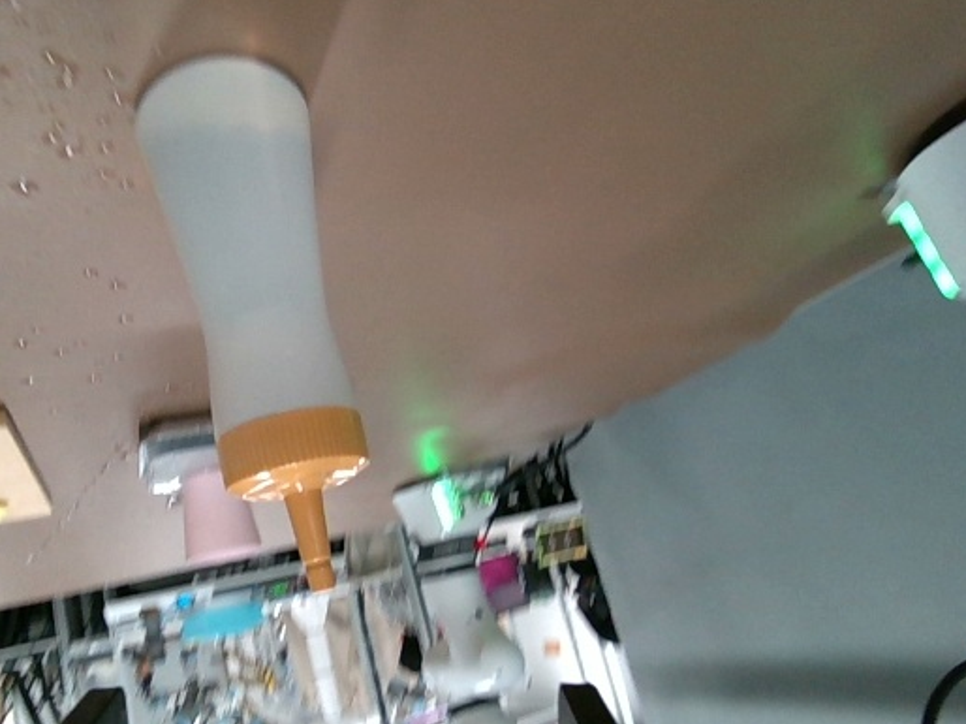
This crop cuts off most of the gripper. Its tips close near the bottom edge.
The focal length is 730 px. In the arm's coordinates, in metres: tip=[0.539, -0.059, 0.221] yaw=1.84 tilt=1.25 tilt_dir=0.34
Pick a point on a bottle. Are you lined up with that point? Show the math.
Bottle: pixel (252, 294)
Where the gripper would land, going straight down: above the image
Gap right in the image ≈ -0.012 m
Gap up in the image ≈ -0.079 m
Image right, in the arm's axes = (cos(yaw), sin(yaw)) = (cos(1.84), sin(1.84)) = (-0.266, 0.964)
Image up, in the arm's axes = (-sin(yaw), cos(yaw)) = (-0.964, -0.266)
Move = gap right * image right + gap up * image up = -0.012 * (-0.266, 0.964) + (-0.079) * (-0.964, -0.266) = (0.079, 0.009) m
New position = tip + move = (0.539, -0.059) + (0.079, 0.009) = (0.618, -0.050) m
Length of the move = sqrt(0.079^2 + 0.009^2) = 0.080 m
Lined up (within 0.02 m)? 0.080 >= 0.02, so no
